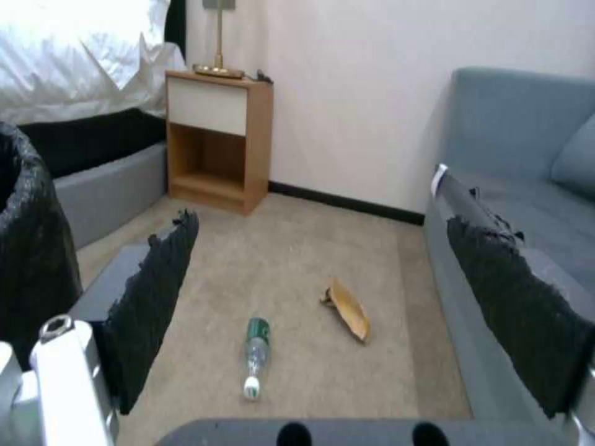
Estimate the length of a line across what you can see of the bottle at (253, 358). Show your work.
Physical size ≈ 5.3 cm
Endpoints: (244, 358), (268, 359)
Size in the image = √((268 - 244)² + (359 - 358)²) = 24 px
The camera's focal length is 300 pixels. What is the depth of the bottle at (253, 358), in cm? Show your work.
Distance from the camera = focal length × physical size / size in the image = 300 × 5.3 / 24 = 66.2 cm
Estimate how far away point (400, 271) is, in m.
1.132
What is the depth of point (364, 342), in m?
0.813
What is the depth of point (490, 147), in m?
1.204
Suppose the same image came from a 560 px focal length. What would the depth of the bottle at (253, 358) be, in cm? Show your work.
Distance from the camera = focal length × physical size / size in the image = 560 × 5.3 / 24 = 123.7 cm
